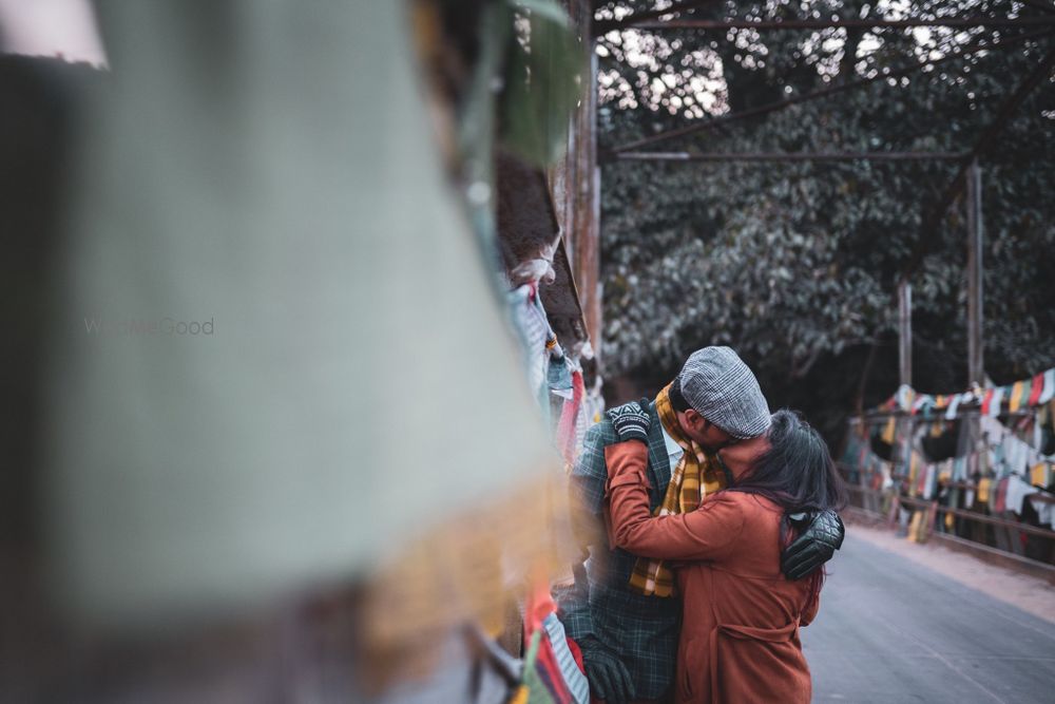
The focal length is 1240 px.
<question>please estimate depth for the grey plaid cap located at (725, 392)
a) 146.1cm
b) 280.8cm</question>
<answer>b)</answer>
